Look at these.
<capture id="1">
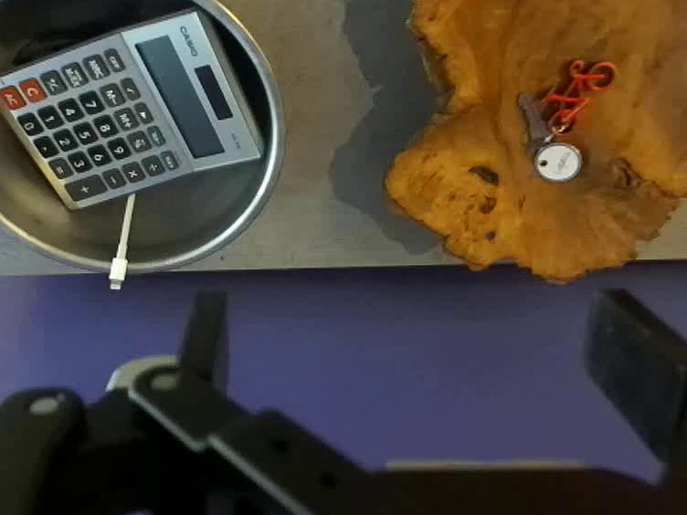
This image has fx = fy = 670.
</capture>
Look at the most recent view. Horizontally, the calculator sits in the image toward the left.
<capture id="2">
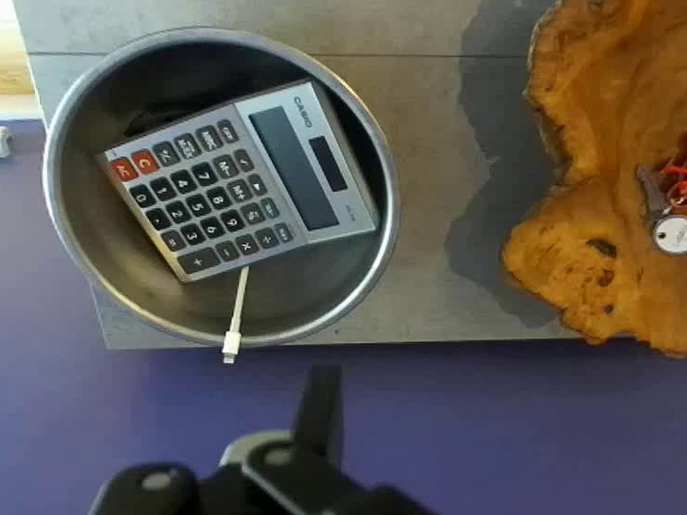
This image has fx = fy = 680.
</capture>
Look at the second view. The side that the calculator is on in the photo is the left.
